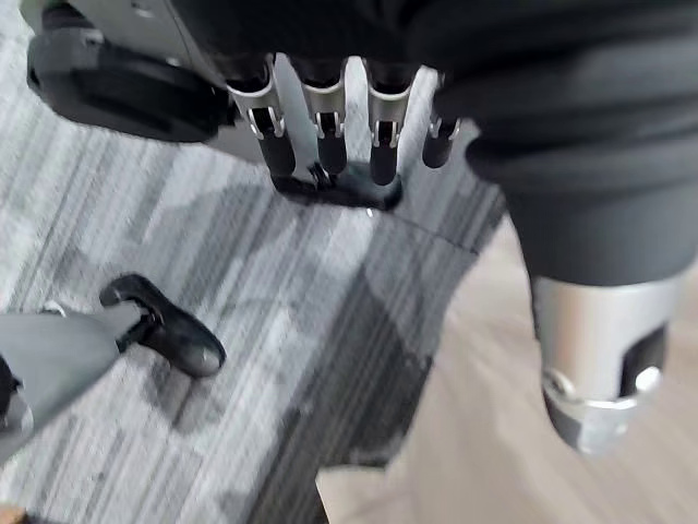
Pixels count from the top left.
The spot at pixel <147, 241> appears at a camera distance of fifty-four centimetres.
Measured from the camera, the spot at pixel <317, 71> is thirteen centimetres away.
Between the spot at pixel <269, 344> and the spot at pixel <27, 366>, the nearer to the camera turns out to be the spot at pixel <27, 366>.
Comparing how far the spot at pixel <638, 372> and the spot at pixel <81, 283> are from the camera, the nearer is the spot at pixel <638, 372>.
The estimated depth of the spot at pixel <587, 63> from the camera is four centimetres.
